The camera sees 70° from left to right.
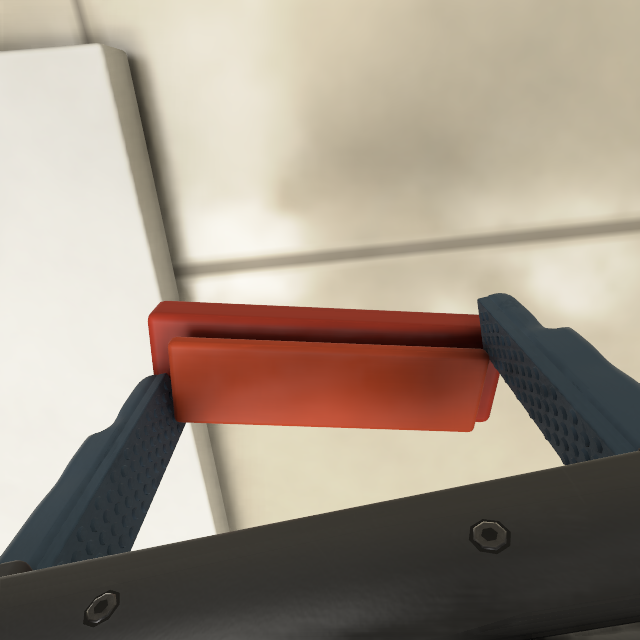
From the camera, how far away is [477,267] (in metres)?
0.319

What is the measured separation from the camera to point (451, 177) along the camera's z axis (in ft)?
0.965

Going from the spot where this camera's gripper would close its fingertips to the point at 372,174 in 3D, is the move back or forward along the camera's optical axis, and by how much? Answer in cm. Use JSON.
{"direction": "forward", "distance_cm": 14.2}

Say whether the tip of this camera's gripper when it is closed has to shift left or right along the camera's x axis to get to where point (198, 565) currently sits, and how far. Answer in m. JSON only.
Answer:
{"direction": "left", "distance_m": 0.018}

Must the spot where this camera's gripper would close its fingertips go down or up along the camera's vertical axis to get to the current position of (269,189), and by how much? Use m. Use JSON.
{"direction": "up", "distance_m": 0.100}

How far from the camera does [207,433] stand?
377 mm

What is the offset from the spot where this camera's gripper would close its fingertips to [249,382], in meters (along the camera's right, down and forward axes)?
(-0.024, 0.006, -0.010)

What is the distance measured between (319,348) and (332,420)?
0.087ft

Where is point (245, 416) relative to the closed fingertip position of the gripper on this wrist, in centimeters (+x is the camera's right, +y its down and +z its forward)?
(-2.6, 1.7, -0.5)

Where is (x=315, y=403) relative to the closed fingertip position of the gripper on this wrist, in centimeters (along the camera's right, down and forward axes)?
(-0.3, 1.3, -0.6)

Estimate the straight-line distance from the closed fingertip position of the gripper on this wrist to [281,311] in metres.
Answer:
0.022

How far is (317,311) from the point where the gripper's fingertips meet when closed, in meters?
0.017

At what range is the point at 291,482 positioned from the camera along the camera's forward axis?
405 mm

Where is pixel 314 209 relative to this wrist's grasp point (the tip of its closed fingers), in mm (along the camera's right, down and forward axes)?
(-5, -88, 151)

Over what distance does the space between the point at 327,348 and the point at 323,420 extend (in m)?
0.026

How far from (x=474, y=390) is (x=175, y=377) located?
95mm

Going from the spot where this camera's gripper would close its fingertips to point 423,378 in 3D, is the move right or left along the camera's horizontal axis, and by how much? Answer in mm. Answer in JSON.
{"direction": "right", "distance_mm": 31}

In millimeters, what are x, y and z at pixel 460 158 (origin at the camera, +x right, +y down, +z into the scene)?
(90, -103, 289)

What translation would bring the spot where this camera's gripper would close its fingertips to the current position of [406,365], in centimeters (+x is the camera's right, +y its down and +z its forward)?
(2.6, 0.0, -1.2)

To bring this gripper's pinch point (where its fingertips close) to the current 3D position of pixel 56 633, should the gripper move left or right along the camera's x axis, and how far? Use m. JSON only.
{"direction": "left", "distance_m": 0.035}
